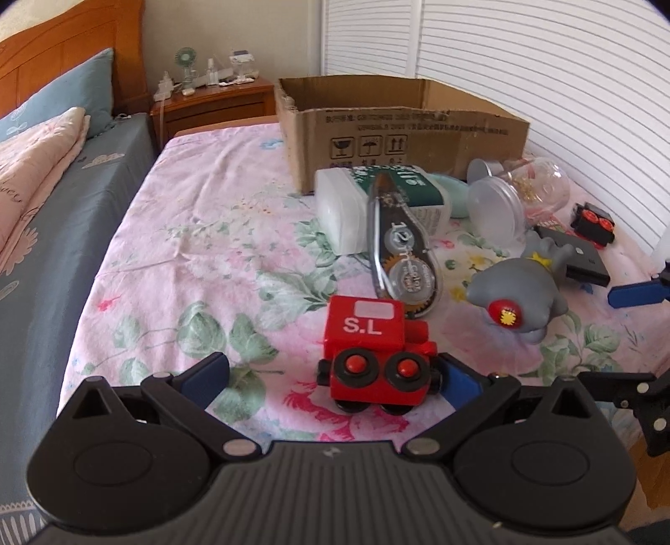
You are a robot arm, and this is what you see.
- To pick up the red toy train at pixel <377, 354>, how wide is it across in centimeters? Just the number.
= 4.5
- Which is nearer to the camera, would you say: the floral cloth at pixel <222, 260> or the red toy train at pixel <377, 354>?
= red toy train
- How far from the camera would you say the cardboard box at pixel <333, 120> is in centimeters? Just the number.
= 22.0
